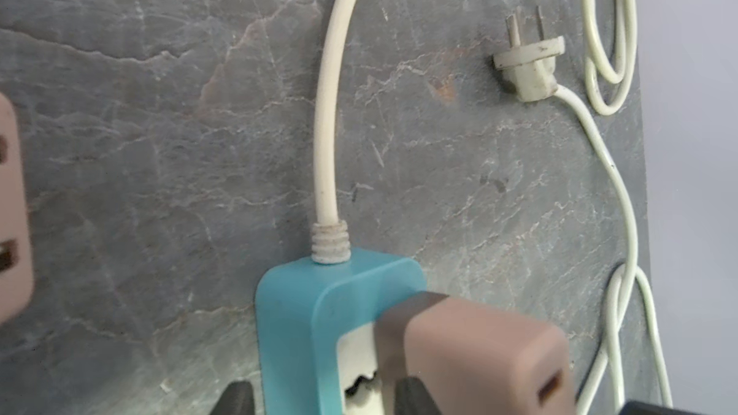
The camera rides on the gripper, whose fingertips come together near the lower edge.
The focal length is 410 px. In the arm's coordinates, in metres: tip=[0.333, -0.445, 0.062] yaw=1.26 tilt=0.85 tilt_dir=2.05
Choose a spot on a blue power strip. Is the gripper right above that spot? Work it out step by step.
Blue power strip: at (294, 317)
Spot straight below the gripper: (225, 358)
Gap right in the image ≈ 0.009 m
Gap up in the image ≈ 0.013 m
Image right, in the arm's axes = (cos(yaw), sin(yaw)) = (cos(1.26), sin(1.26)) = (0.306, 0.952)
Image up, in the arm's axes = (-sin(yaw), cos(yaw)) = (-0.952, 0.306)
Move = gap right × image right + gap up × image up = 0.009 × (0.306, 0.952) + 0.013 × (-0.952, 0.306) = (-0.010, 0.013) m
Target = tip + move = (0.333, -0.445) + (-0.010, 0.013) = (0.323, -0.432) m
Distance to move = √((-0.010)² + 0.013²) = 0.016 m
Lined up (within 0.02 m)? 0.016 < 0.02, so yes
